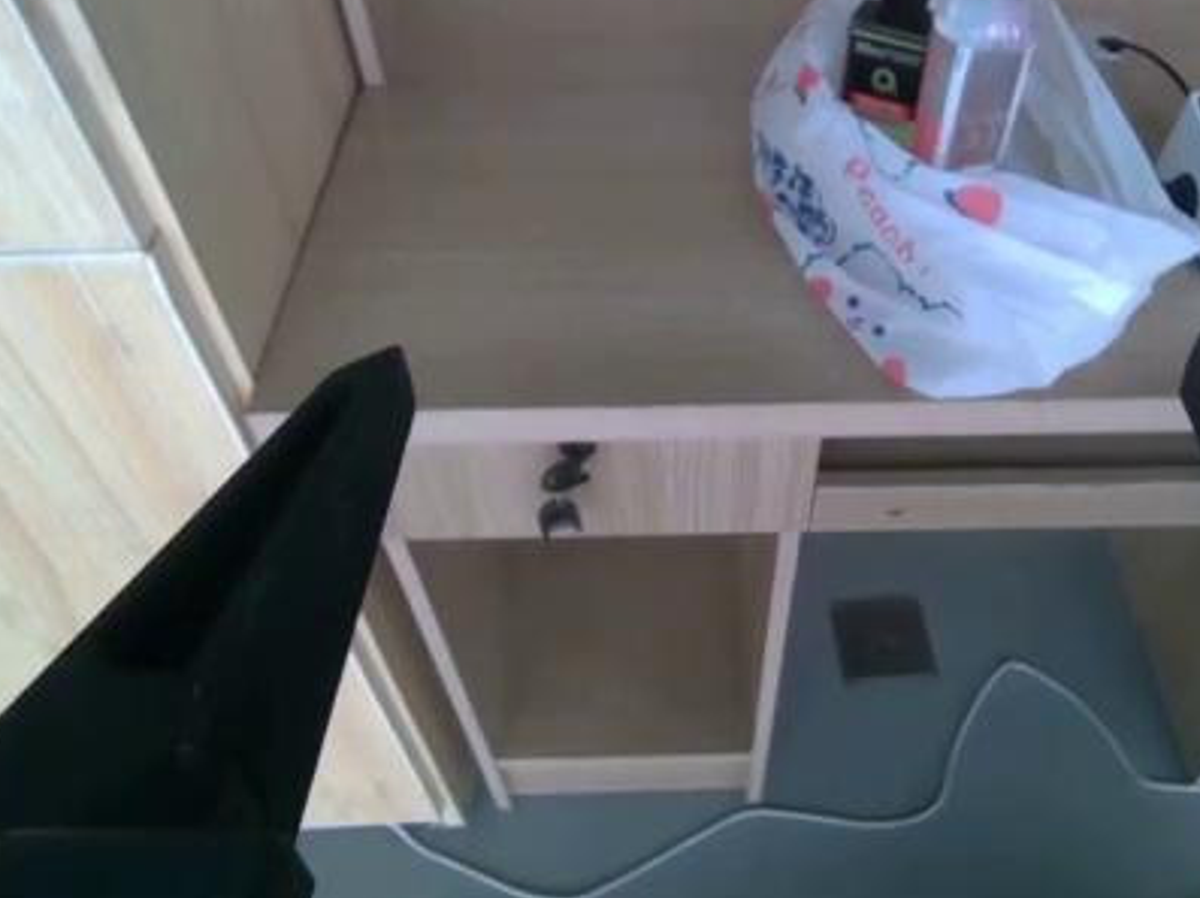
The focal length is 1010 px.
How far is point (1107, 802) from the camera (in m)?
1.049
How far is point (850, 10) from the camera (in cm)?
60.2
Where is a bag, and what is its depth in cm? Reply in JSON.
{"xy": [980, 273], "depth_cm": 48.9}
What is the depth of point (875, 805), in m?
1.036
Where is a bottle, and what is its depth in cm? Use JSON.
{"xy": [980, 34], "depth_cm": 49.2}
